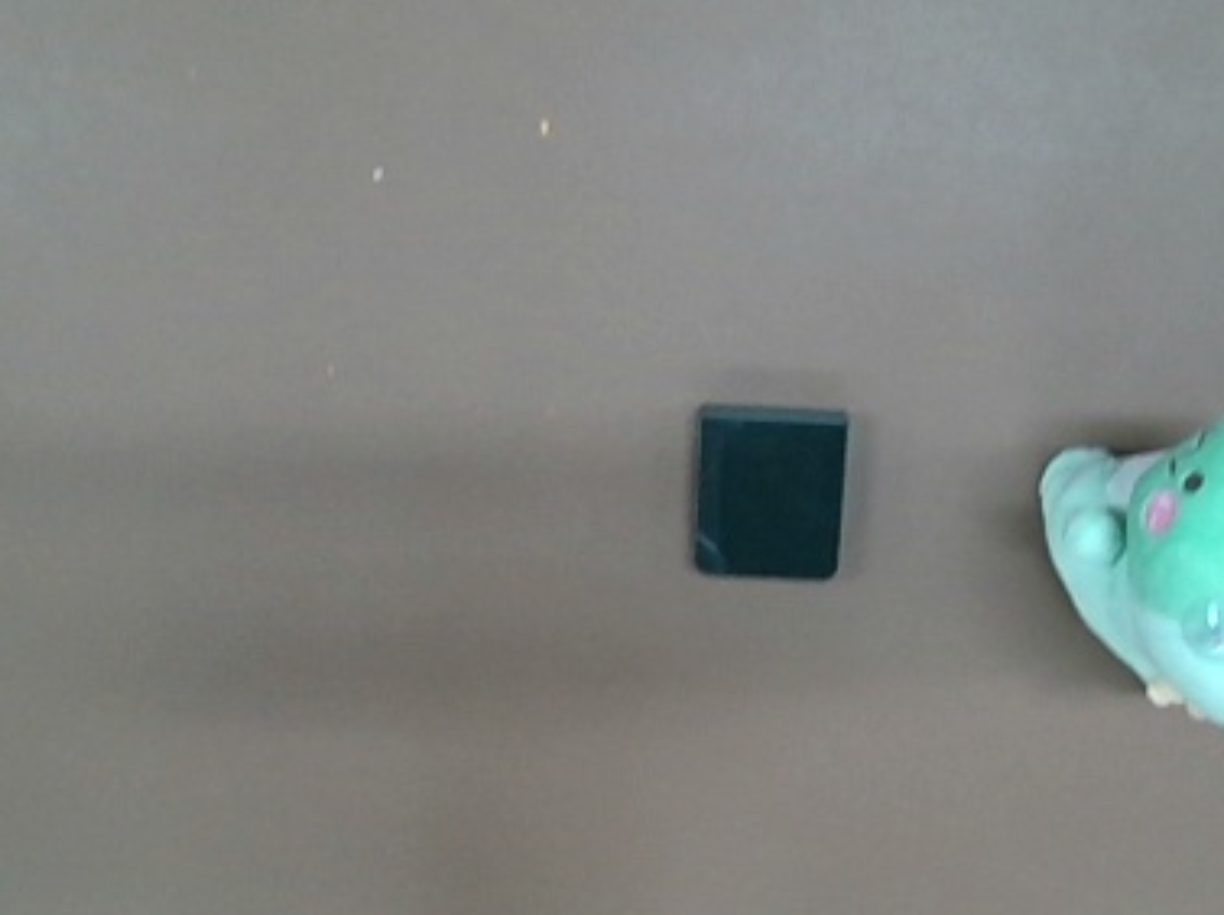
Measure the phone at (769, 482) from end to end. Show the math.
Actual size ≈ 8.5 cm
Opposite edges: (765, 580), (773, 408)
Apparent size = √((773 − 765)² + (580 − 408)²) = 172 px
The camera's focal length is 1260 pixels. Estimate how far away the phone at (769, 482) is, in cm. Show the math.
Depth = focal length × actual size / apparent size = 1260 × 8.5 / 172 = 62.3 cm
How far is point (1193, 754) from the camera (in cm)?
64.6
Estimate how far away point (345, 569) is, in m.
0.648
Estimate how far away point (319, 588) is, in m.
0.652
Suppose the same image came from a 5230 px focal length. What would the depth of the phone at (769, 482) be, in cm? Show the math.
Depth = focal length × actual size / apparent size = 5230 × 8.5 / 172 = 258.5 cm
